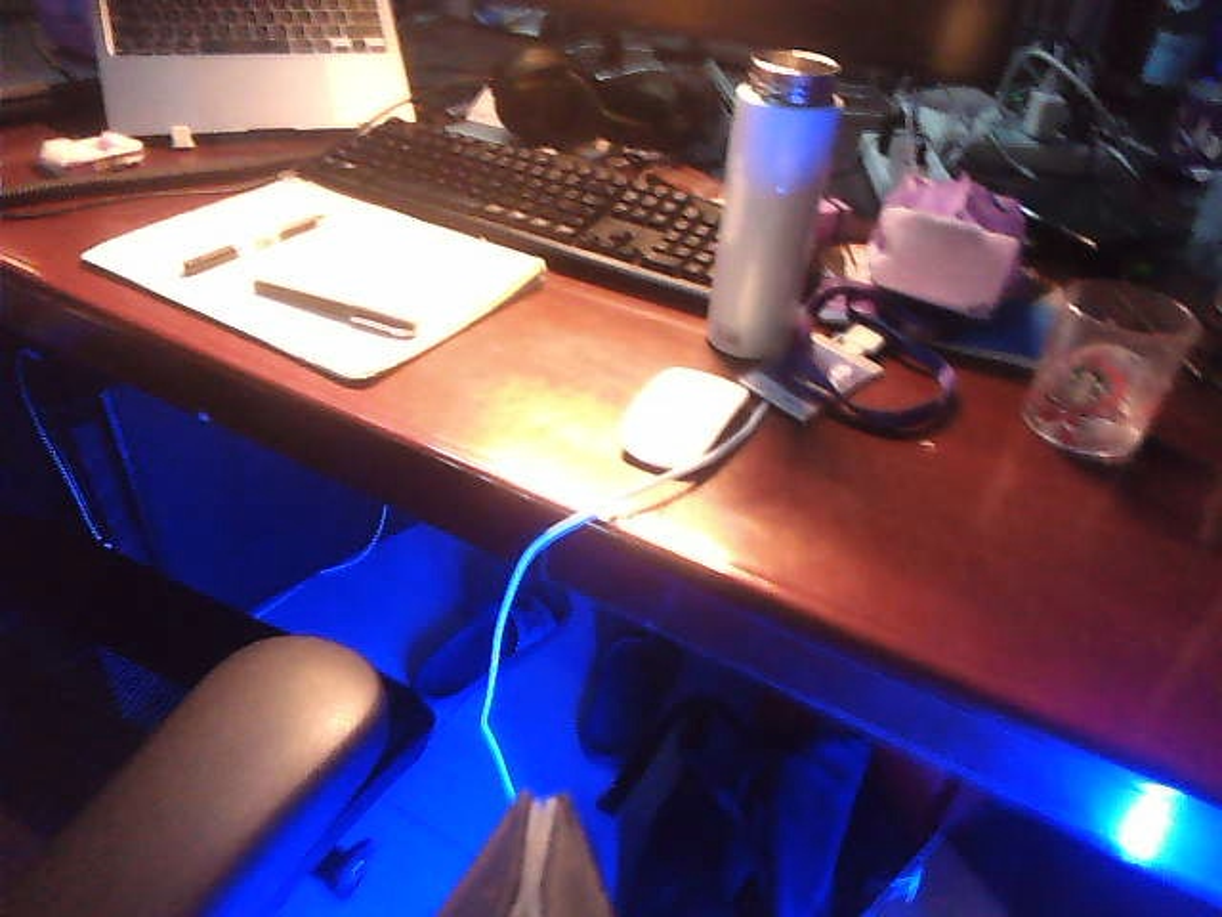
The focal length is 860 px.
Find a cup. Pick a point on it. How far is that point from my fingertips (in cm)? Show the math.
Where the fingertips would meet: pixel (542, 808), depth ~ 9.5 cm
Cup: pixel (1117, 344), depth ~ 52.3 cm
Ahead = object depth - fingertip depth = 52.3 - 9.5 = 42.8 cm
Right of the fingertips ~ 30.3 cm
Down from the fingertips ~ -10.7 cm
Total distance = sqrt(ahead**2 + right**2 + down**2) = sqrt(42.8**2 + 30.3**2 + (-10.7)**2) = 53.5 cm
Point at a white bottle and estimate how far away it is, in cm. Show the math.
Pixel: (787, 106)
Edge pixels: (754, 357), (795, 50)
Span in the image = sqrt((795 - 754)**2 + (357 - 50)**2) = 310 px
Actual span ~ 20.3 cm
Distance from the camera = focal length * actual span / span in the image = 860 * 20.3 / 310 = 56.3 cm
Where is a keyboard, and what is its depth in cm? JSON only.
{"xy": [642, 234], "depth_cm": 74.8}
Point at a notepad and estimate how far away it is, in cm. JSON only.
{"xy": [367, 256], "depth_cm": 71.1}
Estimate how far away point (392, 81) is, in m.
0.972
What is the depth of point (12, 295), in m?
0.693
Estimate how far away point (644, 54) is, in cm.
101.7
